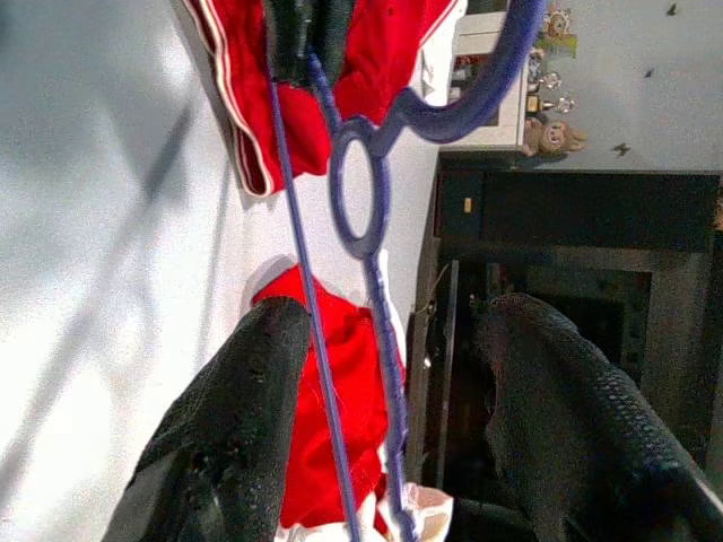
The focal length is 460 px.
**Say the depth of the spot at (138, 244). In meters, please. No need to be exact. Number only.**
0.21

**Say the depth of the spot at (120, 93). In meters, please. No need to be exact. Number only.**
0.19

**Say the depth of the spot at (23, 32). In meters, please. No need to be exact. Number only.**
0.16

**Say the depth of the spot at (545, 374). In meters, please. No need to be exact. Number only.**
0.08

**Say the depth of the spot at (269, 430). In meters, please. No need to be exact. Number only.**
0.07

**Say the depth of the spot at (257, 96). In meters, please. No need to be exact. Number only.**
0.26

